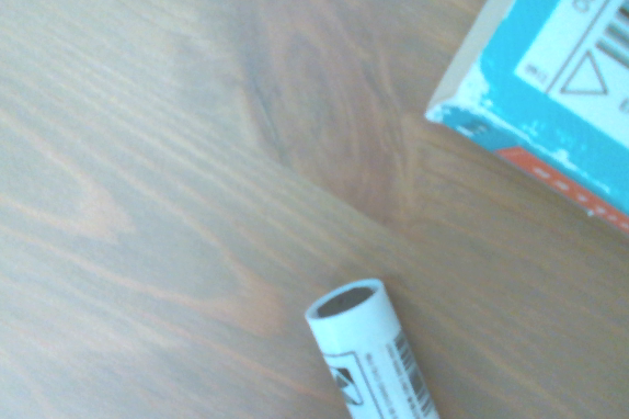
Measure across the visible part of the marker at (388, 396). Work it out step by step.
Actual span ≈ 1.6 cm
Endpoints: (350, 413), (424, 382)
Span in pixels = sqrt((424 - 350)^2 + (413 - 382)^2) = 80 px
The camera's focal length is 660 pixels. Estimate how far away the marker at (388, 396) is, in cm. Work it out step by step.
Depth = focal length * actual span / span in pixels = 660 * 1.6 / 80 = 13.2 cm
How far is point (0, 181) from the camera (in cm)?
14.3
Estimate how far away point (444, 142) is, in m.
0.131
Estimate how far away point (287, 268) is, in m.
0.141
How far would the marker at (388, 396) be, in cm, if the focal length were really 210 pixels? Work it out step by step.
Depth = focal length * actual span / span in pixels = 210 * 1.6 / 80 = 4.2 cm
